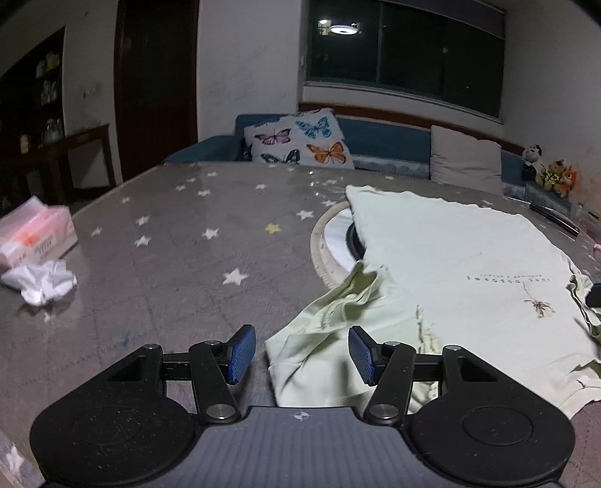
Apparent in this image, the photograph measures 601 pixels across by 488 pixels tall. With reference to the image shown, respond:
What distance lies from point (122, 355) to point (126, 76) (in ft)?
9.090

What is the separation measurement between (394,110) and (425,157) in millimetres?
805

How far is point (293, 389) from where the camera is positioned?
159mm

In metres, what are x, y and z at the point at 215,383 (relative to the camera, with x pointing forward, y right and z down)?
(0.072, -0.025, 0.035)

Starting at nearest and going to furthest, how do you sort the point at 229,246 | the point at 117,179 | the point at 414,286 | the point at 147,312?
1. the point at 147,312
2. the point at 414,286
3. the point at 229,246
4. the point at 117,179

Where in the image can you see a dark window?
(404, 49)

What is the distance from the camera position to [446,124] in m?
2.079

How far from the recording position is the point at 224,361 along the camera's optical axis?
3.73 inches

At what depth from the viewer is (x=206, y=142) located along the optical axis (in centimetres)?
157.3

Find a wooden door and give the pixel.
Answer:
(156, 86)

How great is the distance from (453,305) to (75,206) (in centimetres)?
334.2

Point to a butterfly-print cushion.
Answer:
(299,141)

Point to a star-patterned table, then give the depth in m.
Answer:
[169, 233], 0.324 m

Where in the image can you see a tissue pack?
(35, 233)

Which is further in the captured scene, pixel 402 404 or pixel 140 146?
pixel 140 146

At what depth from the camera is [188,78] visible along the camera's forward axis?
1.759m

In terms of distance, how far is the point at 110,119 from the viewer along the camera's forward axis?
1894mm

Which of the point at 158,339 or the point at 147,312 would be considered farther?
the point at 147,312

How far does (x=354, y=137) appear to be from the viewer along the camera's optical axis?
1760 mm

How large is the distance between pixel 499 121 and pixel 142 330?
330.4 cm

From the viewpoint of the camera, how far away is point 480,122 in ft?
7.033

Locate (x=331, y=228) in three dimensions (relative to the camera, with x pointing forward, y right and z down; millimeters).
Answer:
(355, 36, -44)
